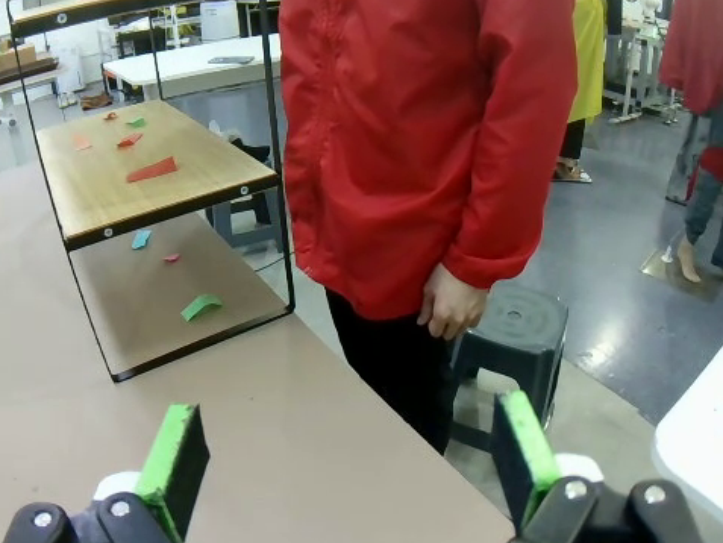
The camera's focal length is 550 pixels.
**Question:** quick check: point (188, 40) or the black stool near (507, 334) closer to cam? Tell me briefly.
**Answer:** The black stool near (507, 334) is nearer the lens.

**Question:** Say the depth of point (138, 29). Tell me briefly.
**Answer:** That's 4.79 m.

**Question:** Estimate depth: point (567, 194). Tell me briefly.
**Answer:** It's roughly 2.80 m from the lens.

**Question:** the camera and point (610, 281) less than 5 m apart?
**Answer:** yes

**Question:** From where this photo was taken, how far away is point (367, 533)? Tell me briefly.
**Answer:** Point (367, 533) sits about 0.37 m away.

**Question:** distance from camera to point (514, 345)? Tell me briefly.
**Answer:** About 1.22 m from the camera.

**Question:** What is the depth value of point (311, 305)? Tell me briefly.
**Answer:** Close to 2.04 m.

